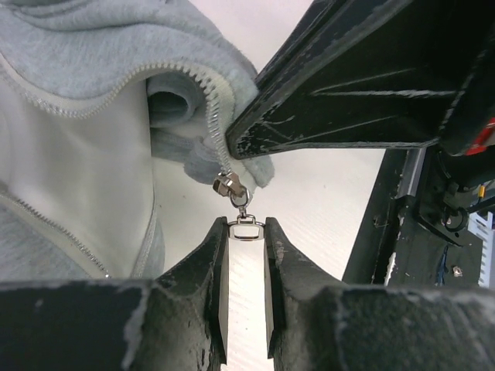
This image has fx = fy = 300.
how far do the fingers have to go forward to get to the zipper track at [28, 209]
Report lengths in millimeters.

33

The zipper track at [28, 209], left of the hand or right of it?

left

